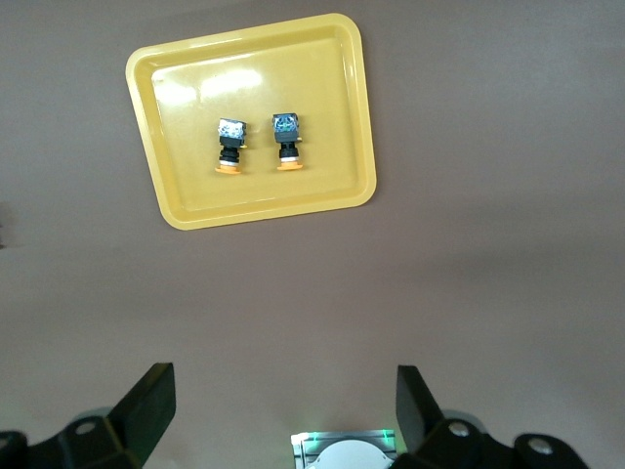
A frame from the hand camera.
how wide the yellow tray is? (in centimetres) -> 33.2 cm
